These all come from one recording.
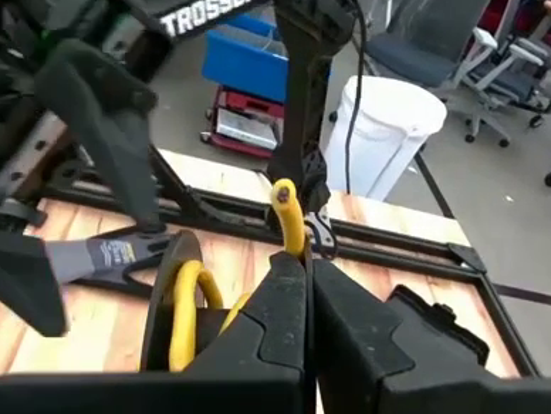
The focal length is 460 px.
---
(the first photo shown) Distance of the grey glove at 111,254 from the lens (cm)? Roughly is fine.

59

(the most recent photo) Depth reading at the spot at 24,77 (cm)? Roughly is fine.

21

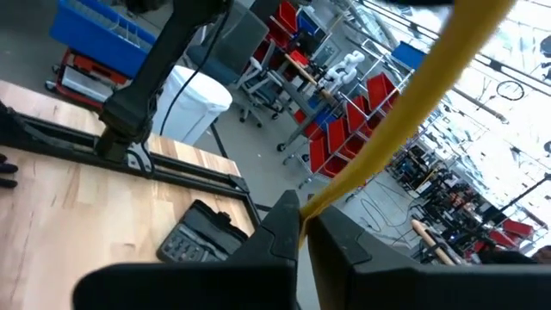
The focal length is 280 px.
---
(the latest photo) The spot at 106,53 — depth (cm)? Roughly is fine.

166

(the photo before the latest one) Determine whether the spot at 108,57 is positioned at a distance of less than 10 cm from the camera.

no

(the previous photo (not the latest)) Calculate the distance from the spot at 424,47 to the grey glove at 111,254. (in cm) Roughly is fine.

274

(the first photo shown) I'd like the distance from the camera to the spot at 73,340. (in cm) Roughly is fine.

50

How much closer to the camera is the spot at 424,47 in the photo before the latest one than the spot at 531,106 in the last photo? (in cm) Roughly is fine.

78

